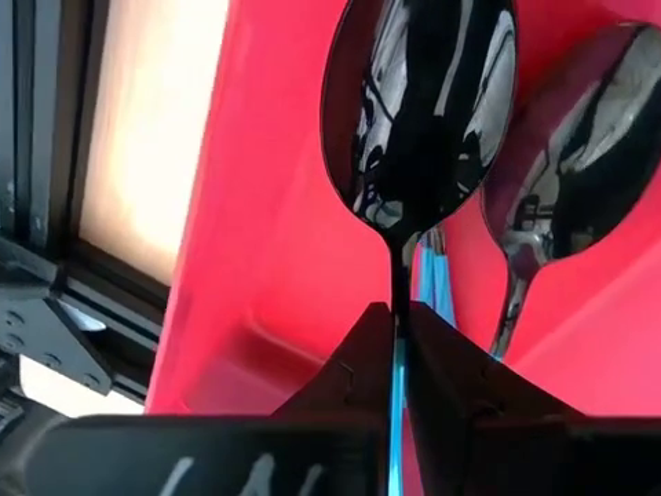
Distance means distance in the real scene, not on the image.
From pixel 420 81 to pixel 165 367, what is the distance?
0.316 ft

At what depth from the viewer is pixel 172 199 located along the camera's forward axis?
0.171 metres

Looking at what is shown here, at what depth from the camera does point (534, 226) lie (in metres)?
0.108

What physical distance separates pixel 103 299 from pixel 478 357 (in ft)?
0.547

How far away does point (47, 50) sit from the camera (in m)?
0.129

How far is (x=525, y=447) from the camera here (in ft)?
0.144

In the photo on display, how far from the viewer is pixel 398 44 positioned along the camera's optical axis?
73mm

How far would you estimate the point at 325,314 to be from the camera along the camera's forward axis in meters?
0.185

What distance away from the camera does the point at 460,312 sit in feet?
0.539

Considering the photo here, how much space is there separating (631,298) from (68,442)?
6.28 inches

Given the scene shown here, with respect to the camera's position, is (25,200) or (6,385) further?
(6,385)

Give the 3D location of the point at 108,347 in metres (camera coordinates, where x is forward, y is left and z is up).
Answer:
(0.219, 0.106, -0.048)

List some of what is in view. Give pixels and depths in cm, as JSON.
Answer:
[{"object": "dark-bowled spoon", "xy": [422, 112], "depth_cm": 7.7}]

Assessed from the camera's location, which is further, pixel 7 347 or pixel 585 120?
pixel 7 347

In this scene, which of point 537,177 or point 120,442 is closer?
point 120,442

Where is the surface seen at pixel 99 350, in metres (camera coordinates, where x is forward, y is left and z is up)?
(0.219, 0.110, -0.049)

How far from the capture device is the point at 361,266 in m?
0.165

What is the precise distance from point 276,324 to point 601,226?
134 mm
